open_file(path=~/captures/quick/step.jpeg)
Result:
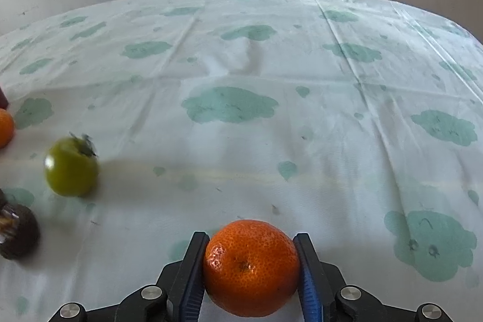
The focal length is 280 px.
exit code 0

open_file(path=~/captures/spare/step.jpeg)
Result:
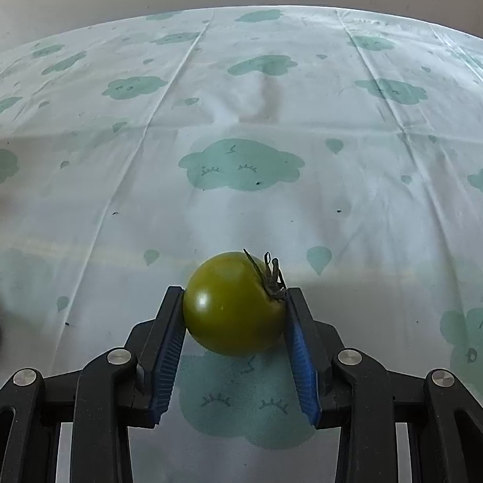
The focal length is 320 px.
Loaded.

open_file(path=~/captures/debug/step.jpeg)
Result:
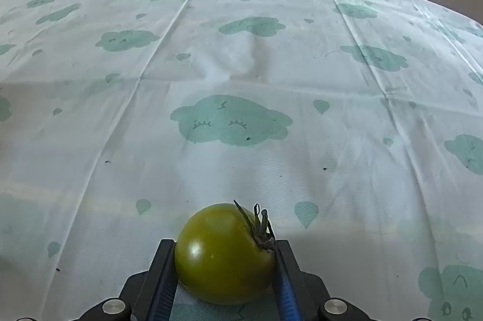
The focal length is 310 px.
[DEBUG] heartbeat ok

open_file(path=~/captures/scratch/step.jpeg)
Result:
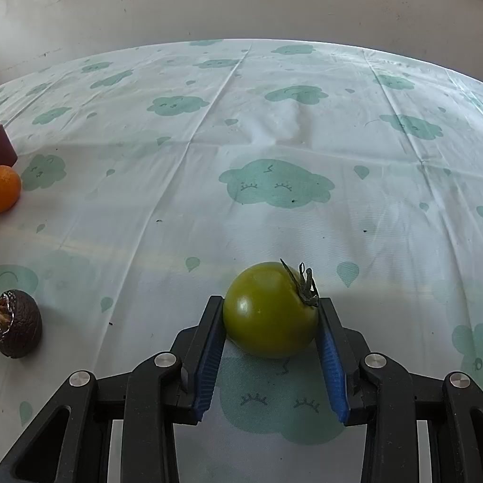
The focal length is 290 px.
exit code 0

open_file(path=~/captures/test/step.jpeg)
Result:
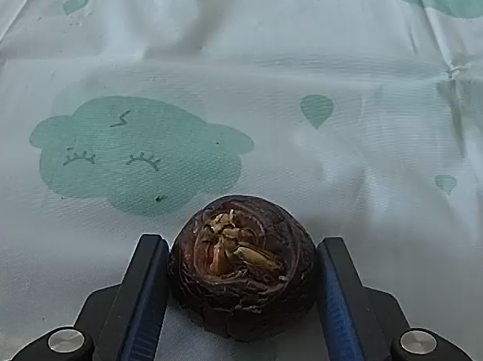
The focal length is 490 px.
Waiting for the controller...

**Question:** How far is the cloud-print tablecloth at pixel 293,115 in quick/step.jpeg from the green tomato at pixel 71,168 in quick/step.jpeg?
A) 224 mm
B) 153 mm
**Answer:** B

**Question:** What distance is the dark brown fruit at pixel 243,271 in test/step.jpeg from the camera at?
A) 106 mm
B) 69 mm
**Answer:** A

